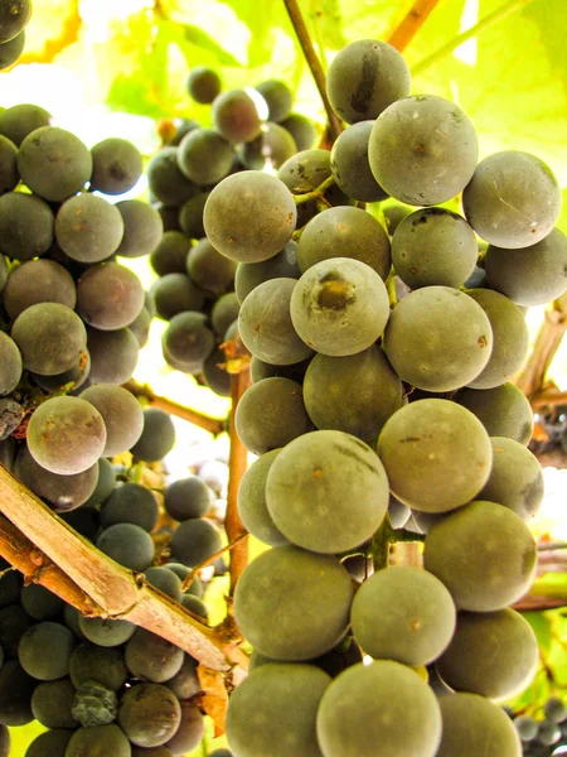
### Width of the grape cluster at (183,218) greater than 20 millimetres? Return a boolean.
true

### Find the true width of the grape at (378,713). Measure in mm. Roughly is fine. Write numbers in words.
seventeen millimetres

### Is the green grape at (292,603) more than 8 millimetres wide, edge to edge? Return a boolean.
true

